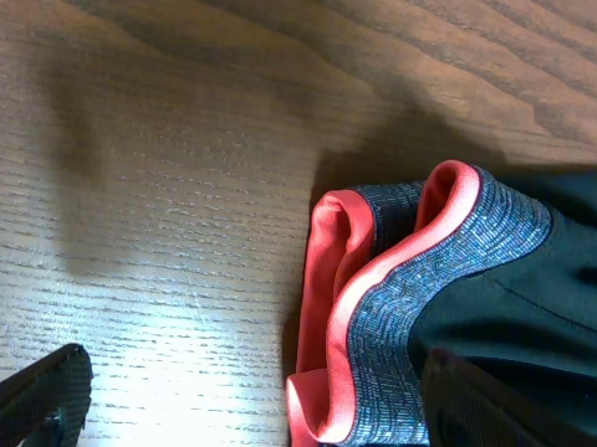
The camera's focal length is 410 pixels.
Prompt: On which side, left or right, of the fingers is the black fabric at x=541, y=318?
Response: Right, I think.

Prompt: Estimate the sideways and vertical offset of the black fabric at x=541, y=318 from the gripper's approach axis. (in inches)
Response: You'd move 5.2 in to the right and 1.8 in down.

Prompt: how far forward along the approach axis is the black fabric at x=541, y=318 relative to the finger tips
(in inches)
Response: 2.9 in more.

